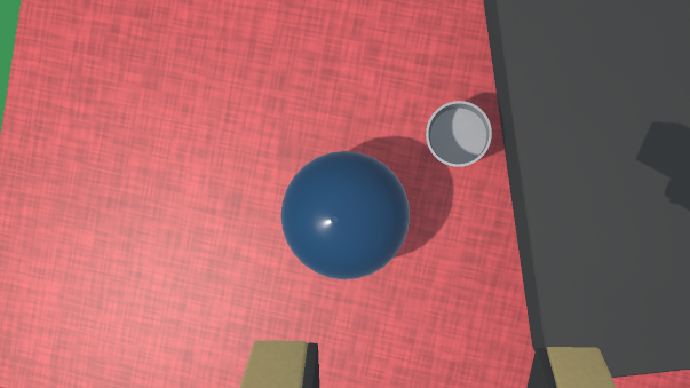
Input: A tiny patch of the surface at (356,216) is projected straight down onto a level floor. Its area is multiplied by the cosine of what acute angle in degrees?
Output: Approx. 20°.
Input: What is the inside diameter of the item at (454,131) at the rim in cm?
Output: Approx. 3.1 cm.
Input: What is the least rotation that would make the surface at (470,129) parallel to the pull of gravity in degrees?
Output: Approx. 90°.
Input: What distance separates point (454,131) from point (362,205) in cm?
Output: Approx. 8.1 cm.
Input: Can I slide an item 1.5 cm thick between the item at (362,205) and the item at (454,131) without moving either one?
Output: Yes.
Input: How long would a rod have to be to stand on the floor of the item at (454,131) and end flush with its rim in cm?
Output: Approx. 2.2 cm.
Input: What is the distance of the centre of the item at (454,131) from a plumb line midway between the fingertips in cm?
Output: Approx. 5.6 cm.
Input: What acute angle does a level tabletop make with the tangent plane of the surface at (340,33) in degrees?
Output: Approx. 0°.
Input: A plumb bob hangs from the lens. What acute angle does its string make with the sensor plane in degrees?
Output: Approx. 81°.
